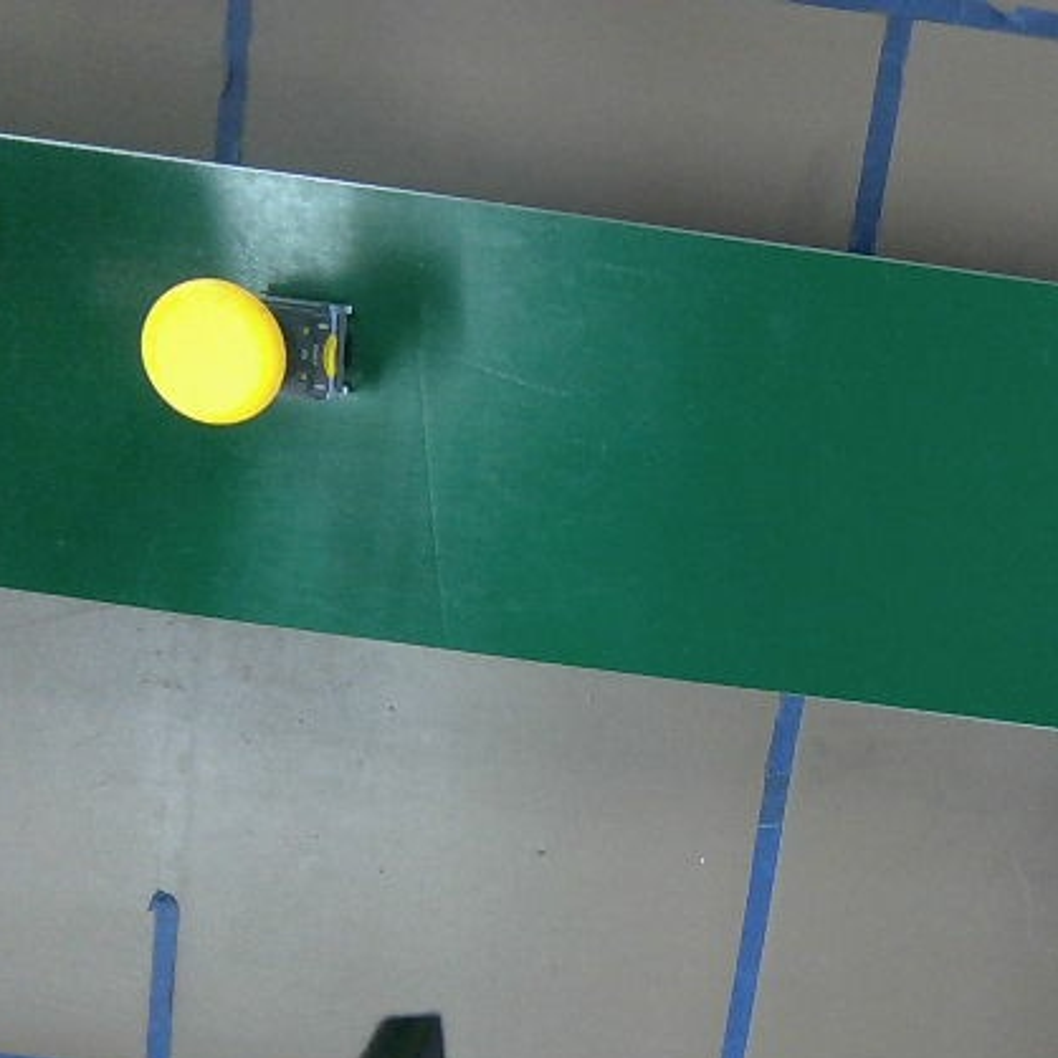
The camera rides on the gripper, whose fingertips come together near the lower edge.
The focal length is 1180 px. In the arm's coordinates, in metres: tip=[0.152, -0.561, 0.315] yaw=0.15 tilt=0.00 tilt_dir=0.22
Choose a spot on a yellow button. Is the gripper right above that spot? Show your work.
Yellow button: at (211, 340)
Spot straight below the gripper: (743, 697)
Offset right in the picture ≈ -0.154 m
Offset up in the picture ≈ 0.117 m
Picture right, in the arm's axes = (cos(yaw), sin(yaw)) = (cos(0.15), sin(0.15)) = (0.989, 0.149)
Picture up, in the arm's axes = (-sin(yaw), cos(yaw)) = (-0.149, 0.989)
Move = offset right × picture right + offset up × picture up = -0.154 × (0.989, 0.149) + 0.117 × (-0.149, 0.989) = (-0.170, 0.093) m
New position = tip + move = (0.152, -0.561) + (-0.170, 0.093) = (-0.018, -0.468) m
Distance to move = √((-0.170)² + 0.093²) = 0.194 m
Lined up (within 0.02 m)? 0.194 ≥ 0.02, so no
